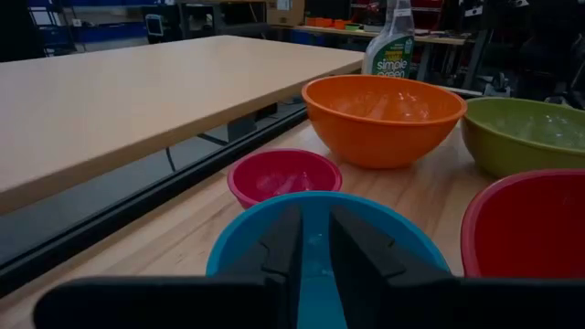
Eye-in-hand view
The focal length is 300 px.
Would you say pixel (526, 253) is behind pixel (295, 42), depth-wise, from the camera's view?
No.
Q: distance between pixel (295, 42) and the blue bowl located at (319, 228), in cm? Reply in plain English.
~346.3 centimetres
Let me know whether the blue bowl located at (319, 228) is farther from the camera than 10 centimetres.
Yes.
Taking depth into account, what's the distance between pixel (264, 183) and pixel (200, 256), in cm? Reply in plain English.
The distance is about 10.3 centimetres.
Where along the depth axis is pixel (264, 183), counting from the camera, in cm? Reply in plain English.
Roughly 33.4 centimetres from the viewpoint.
